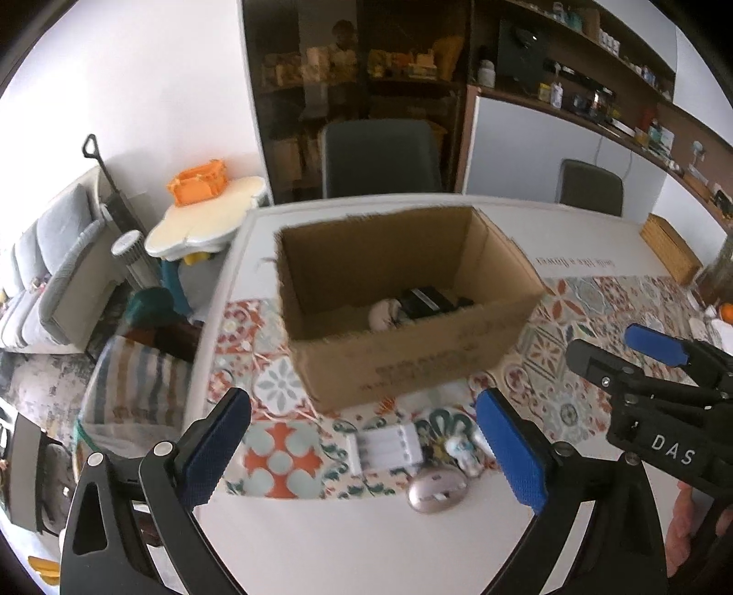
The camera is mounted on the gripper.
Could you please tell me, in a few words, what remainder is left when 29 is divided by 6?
A remainder of 5
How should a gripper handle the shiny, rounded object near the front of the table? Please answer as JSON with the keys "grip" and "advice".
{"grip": "gentle, from both sides", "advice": "Close slowly and lift steadily, as the smooth, rounded surface may slip."}
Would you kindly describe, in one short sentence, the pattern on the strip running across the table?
It has a patchwork of tile-like squares with floral and geometric designs.
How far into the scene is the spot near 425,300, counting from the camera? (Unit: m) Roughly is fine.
0.32
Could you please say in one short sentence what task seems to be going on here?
Small items seem to be being packed into or unpacked from an open cardboard box.
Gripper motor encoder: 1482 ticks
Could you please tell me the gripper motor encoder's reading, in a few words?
1482 ticks
